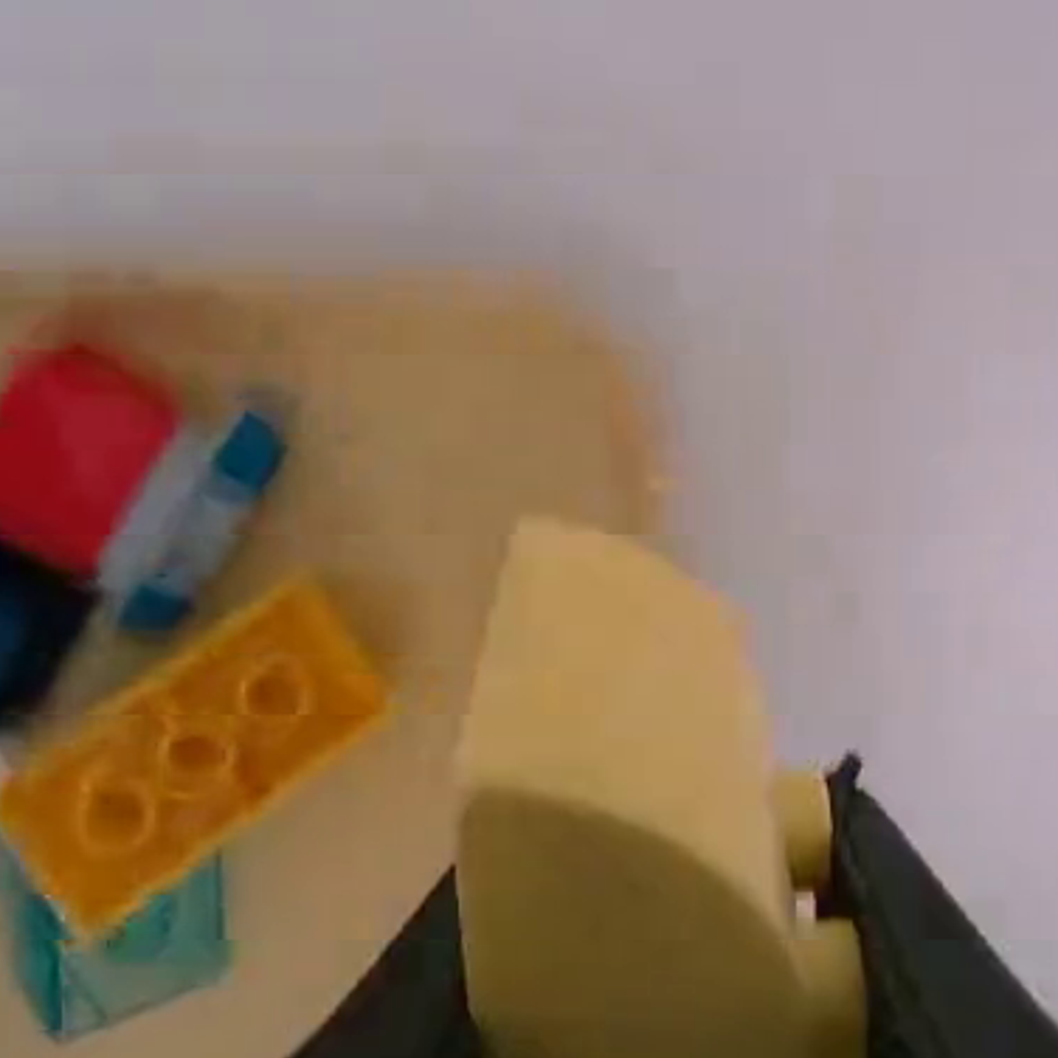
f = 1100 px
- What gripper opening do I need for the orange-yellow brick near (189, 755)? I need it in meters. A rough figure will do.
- 0.03 m
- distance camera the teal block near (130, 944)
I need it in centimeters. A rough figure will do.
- 22 cm
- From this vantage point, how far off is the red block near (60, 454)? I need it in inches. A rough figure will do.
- 8 in
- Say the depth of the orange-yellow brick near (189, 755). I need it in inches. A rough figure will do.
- 8 in
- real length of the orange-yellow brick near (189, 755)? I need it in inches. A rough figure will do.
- 3 in
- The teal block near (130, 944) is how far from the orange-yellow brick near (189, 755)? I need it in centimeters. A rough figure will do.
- 5 cm
